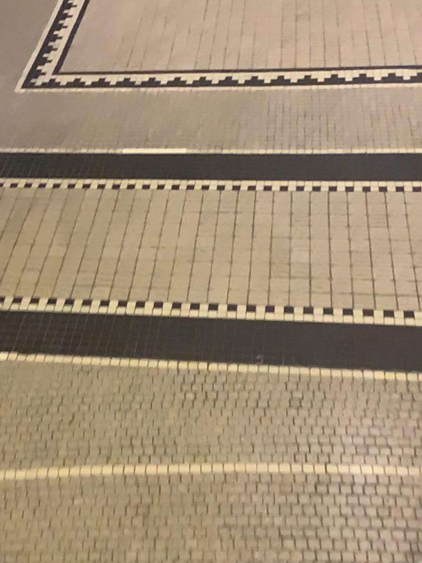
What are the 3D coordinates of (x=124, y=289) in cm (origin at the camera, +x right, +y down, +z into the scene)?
(-19, 2, 182)

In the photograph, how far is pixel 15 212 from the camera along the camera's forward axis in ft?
6.72

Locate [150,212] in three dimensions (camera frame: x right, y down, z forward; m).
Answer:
(-0.15, -0.17, 2.02)

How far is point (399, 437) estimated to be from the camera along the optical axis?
152cm

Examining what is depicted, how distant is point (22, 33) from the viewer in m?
2.76

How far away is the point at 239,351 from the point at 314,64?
1.16 m

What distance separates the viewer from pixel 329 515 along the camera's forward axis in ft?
4.63

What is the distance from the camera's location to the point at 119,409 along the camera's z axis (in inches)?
62.4

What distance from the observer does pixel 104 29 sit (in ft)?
8.99

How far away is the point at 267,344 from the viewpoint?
1703 mm

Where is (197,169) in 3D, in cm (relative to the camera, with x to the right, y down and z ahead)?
(-3, -29, 214)

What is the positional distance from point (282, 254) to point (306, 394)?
393 millimetres

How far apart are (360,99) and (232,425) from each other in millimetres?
1186

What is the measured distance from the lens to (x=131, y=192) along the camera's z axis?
208cm

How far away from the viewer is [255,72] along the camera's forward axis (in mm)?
2484
